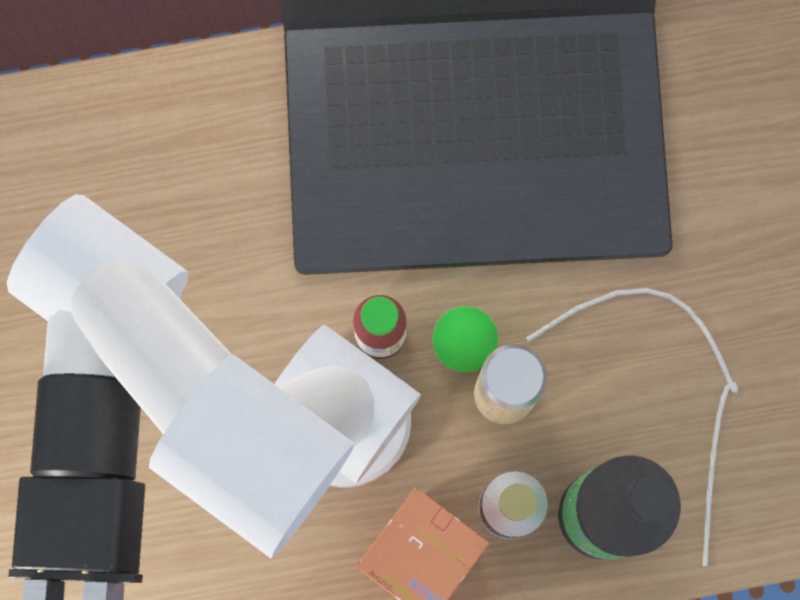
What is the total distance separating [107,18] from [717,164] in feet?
2.944

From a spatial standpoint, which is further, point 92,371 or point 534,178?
point 534,178

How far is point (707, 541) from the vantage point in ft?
4.905

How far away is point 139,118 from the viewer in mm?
1558

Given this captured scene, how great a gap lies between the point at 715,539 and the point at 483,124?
16.35 inches

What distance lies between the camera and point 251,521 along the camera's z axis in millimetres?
1026

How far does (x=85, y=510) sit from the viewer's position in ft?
3.816

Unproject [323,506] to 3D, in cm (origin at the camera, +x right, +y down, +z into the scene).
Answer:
(-6.6, 17.8, 150.3)

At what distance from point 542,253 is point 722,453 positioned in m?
0.234

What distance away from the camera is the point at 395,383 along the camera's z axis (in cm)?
133.2

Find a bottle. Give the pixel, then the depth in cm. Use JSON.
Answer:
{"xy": [513, 505], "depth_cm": 139.2}

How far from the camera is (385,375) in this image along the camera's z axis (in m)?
1.333

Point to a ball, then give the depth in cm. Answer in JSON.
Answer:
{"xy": [464, 338], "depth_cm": 147.0}

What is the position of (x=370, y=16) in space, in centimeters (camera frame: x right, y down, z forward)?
(-2.6, -25.3, 155.2)

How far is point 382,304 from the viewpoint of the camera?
4.663 ft

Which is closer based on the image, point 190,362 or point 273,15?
point 190,362

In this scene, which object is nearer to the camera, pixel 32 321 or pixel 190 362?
pixel 190 362

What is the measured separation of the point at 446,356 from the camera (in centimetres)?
148.0

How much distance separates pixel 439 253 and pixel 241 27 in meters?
0.833
